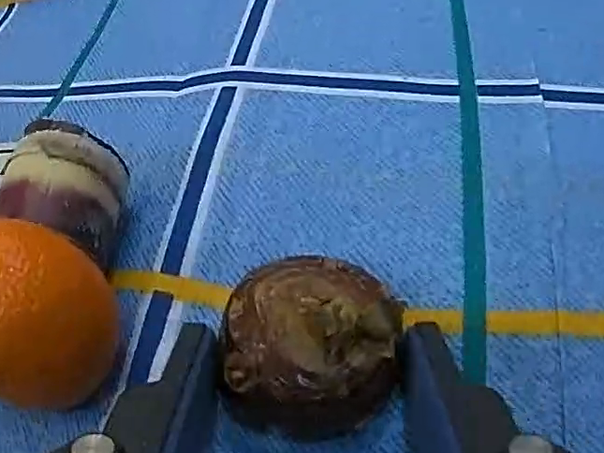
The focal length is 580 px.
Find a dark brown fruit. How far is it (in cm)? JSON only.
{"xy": [311, 355], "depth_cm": 10.8}
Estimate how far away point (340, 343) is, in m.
0.11
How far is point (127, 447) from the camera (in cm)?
7.9
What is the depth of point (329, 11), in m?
0.21
